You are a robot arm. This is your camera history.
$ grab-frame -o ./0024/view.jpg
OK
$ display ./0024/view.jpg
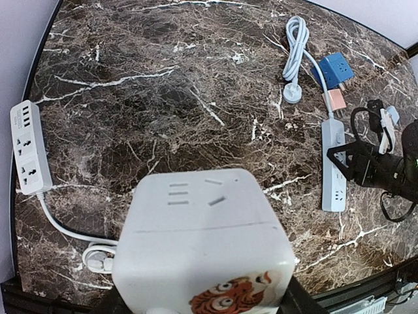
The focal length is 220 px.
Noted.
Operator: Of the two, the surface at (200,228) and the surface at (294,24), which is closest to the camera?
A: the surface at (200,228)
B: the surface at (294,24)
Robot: A
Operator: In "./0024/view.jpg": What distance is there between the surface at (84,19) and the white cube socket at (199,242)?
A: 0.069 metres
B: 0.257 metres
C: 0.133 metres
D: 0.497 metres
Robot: D
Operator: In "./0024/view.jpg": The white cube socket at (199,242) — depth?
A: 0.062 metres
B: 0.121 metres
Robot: A
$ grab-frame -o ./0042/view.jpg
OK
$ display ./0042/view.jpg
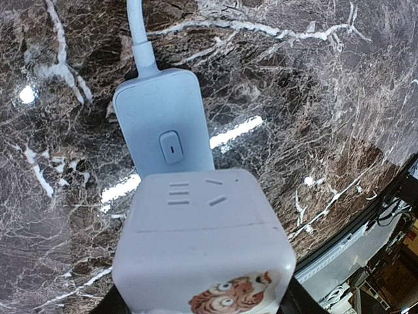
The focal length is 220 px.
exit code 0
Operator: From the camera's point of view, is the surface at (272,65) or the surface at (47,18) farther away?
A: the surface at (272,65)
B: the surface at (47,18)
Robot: A
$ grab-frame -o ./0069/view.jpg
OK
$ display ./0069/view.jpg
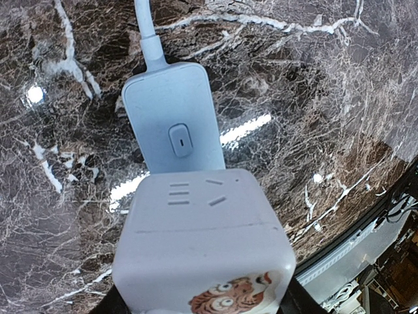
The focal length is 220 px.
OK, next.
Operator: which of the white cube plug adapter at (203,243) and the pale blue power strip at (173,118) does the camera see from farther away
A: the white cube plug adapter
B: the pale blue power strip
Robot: B
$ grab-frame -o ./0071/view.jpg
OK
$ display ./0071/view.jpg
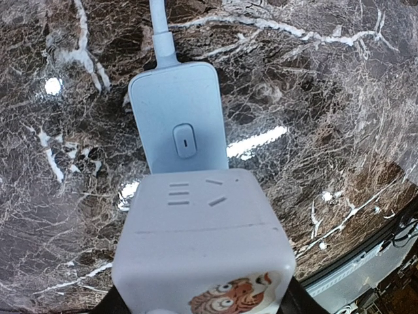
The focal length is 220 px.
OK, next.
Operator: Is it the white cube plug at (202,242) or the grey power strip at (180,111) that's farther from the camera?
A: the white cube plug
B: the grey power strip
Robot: B
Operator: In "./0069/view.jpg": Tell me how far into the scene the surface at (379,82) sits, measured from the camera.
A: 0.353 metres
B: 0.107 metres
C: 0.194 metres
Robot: C
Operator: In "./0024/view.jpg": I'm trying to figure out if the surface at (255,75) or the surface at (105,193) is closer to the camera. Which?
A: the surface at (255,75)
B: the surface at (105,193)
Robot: B
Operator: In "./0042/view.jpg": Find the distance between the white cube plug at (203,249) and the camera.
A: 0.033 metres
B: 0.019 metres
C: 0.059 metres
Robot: C
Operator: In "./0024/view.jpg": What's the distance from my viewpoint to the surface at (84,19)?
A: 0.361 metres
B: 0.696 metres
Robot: A
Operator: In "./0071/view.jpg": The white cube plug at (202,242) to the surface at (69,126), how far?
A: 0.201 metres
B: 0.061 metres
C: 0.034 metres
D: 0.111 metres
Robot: D
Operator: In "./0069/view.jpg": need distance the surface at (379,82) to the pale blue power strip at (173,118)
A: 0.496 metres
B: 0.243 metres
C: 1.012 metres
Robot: B
